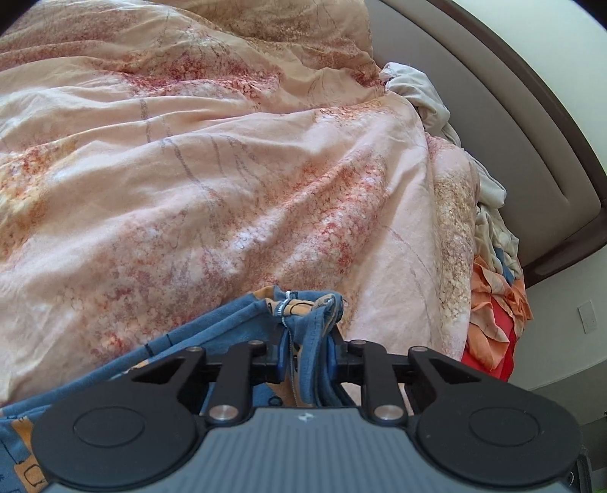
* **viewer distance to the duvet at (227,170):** 19.8 cm
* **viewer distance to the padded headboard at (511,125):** 77.3 cm
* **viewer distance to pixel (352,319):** 21.9 cm
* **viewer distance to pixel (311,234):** 22.0 cm
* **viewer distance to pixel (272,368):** 9.4 cm
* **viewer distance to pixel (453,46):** 80.1 cm
